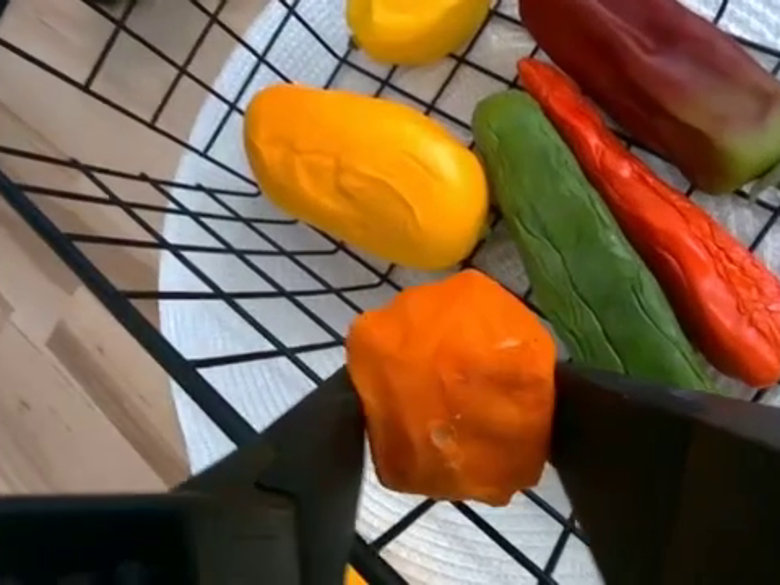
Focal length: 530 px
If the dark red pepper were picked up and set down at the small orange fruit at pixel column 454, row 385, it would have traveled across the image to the left.
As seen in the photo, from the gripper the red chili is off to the right.
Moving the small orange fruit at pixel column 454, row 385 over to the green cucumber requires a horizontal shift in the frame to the right.
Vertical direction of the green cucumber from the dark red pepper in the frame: down
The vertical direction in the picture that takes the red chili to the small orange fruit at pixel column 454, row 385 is down.
